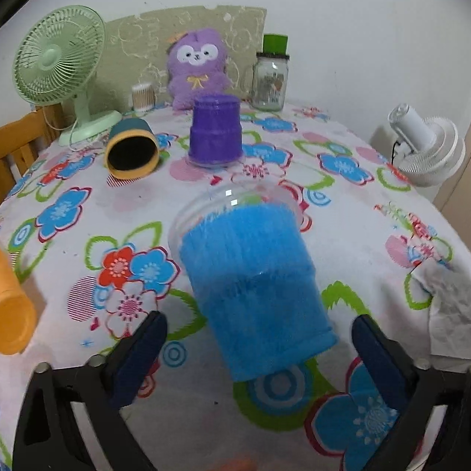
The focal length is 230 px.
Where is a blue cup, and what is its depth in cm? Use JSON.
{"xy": [256, 286], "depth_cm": 8.8}
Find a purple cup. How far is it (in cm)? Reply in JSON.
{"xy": [215, 130], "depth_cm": 21.5}
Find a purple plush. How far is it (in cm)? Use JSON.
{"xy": [197, 68], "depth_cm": 36.1}
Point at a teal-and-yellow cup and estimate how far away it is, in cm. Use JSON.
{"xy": [131, 149], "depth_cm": 24.3}
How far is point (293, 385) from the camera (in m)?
0.110
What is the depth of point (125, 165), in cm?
23.1
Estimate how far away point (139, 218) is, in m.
0.187
